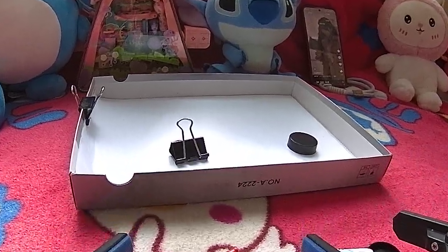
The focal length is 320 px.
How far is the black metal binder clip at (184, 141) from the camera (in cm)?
30.1
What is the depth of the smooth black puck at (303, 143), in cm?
35.3
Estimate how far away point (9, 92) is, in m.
0.39
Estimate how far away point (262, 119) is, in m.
0.40
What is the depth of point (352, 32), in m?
0.59
